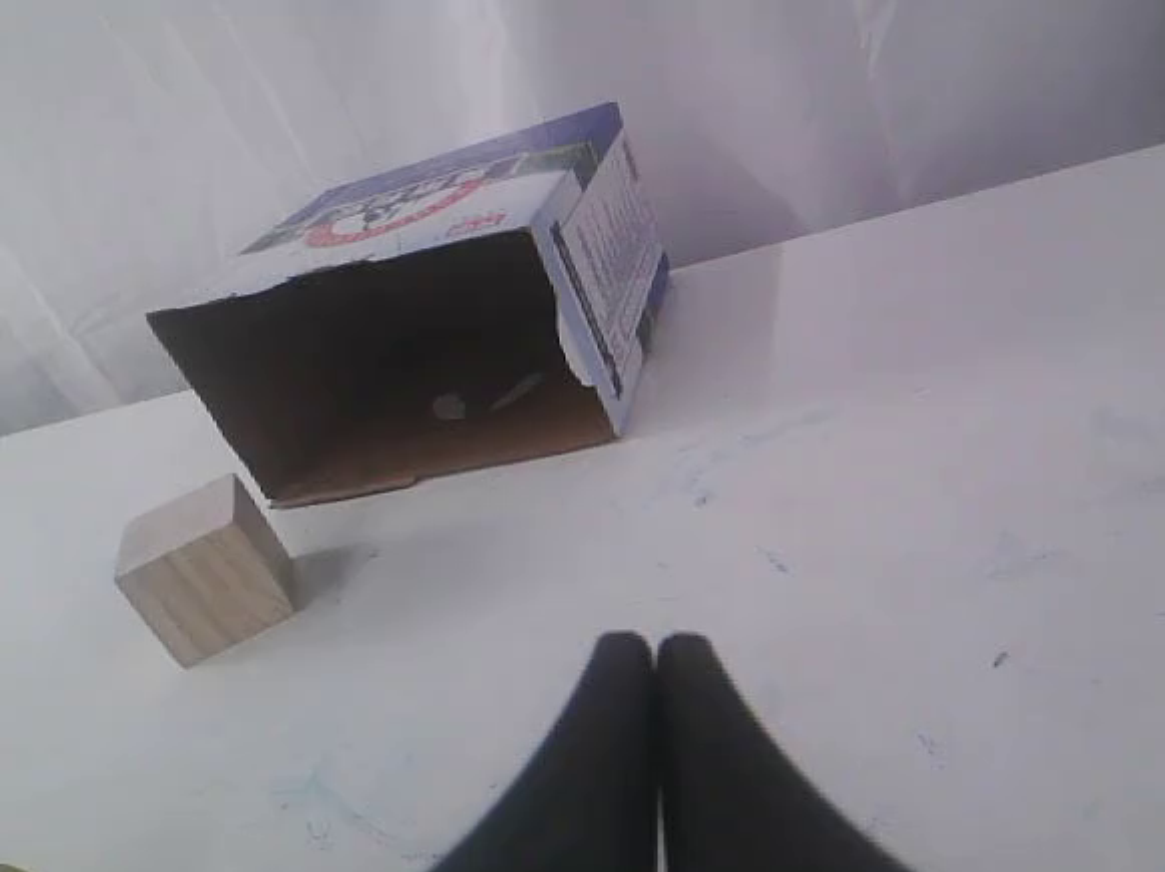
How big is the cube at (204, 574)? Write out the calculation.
Real span ~ 8.5 cm
Endpoints: (168, 501), (239, 643)
Span in the image = sqrt((239 - 168)**2 + (643 - 501)**2) = 159 px
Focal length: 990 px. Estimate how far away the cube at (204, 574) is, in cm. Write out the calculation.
Depth = focal length * real span / span in the image = 990 * 8.5 / 159 = 52.9 cm
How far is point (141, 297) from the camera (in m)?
0.93
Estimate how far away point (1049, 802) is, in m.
0.29
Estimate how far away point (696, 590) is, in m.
0.42
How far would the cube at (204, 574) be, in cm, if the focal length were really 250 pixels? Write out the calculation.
Depth = focal length * real span / span in the image = 250 * 8.5 / 159 = 13.4 cm
